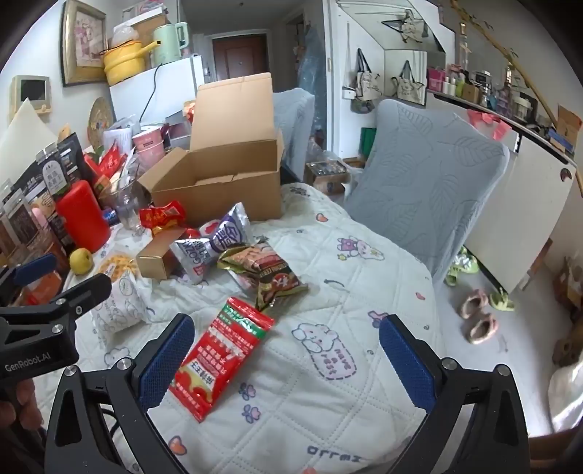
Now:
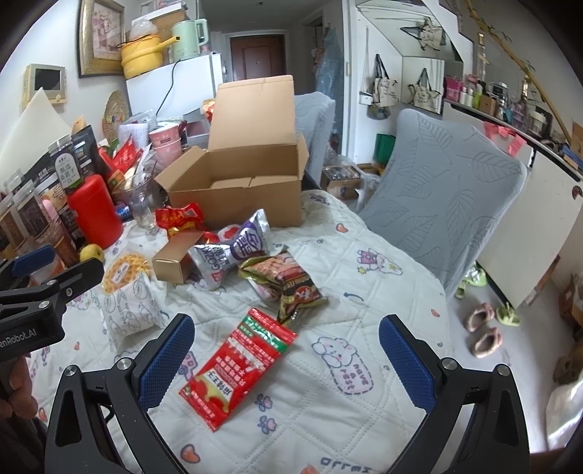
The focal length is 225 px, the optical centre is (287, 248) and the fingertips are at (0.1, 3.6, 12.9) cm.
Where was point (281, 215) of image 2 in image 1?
[261, 208]
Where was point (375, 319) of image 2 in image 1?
[358, 304]
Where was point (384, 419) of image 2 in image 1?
[371, 404]
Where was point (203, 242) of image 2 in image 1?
[184, 238]
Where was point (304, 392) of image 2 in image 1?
[286, 379]
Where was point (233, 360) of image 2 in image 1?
[213, 349]
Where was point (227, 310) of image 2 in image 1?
[208, 301]
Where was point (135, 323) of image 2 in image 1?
[122, 319]
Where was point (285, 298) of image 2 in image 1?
[262, 286]
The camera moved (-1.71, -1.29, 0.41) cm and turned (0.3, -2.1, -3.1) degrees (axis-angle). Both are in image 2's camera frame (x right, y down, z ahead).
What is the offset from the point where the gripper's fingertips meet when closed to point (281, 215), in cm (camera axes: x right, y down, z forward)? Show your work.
In image 1: (261, 208)
Lens distortion: small
With the camera's turn undone = (261, 208) rotated by (-0.3, 2.1, 3.1) degrees = (271, 208)
Parallax in x = 271 - 281 = -10 px
Pixels from centre = 271 - 287 = -16 px
Depth = (focal length * move right - pixels from centre * move ahead) / parallax = (225 * (-1.71) - (-16) * 0.41) / (-10) = (-384.75 - (-6.56)) / (-10) = -378.19 / (-10) = 37.8 cm
Right of the camera = (x - centre x) * depth / focal length = (281 - 287) * 37.8 / 225 = -1.0 cm
Down from the camera = (y - centre y) * depth / focal length = (215 - 248) * 37.8 / 225 = -5.5 cm
From the fingertips = (right, down, depth) - fingertips = (-1.0, -5.5, 37.8) - (0.1, 3.6, 12.9) = (-1.1, -9.1, 24.9) cm
Between the fingers? no
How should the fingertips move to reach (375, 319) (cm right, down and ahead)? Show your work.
In image 1: (358, 304)
Lens distortion: too large to triangulate
Estimated depth ~ 25.0 cm
Right of the camera ~ 10.8 cm
Down from the camera ~ 8.6 cm
From the fingertips = (right, down, depth) - fingertips = (10.8, 8.6, 25.0) - (0.1, 3.6, 12.9) = (10.7, 5.0, 12.1) cm
Between the fingers? no
